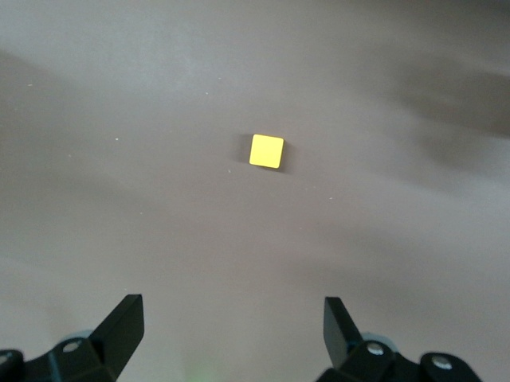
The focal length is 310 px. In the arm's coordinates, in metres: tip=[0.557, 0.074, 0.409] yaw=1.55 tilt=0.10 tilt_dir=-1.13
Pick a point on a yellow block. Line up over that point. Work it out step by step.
Yellow block: pixel (266, 147)
Spot straight below the gripper: (269, 188)
Offset right in the image ≈ -0.003 m
Offset up in the image ≈ 0.076 m
Image right, in the arm's axes = (cos(yaw), sin(yaw)) = (cos(1.55), sin(1.55)) = (0.021, 1.000)
Image up, in the arm's axes = (-sin(yaw), cos(yaw)) = (-1.000, 0.021)
Move = offset right × image right + offset up × image up = -0.003 × (0.021, 1.000) + 0.076 × (-1.000, 0.021) = (-0.076, -0.001) m
Target = tip + move = (0.557, 0.074) + (-0.076, -0.001) = (0.481, 0.073) m
Distance to move = √((-0.076)² + (-0.001)²) = 0.076 m
Lined up before the move (within 0.02 m)? 0.076 ≥ 0.02, so no
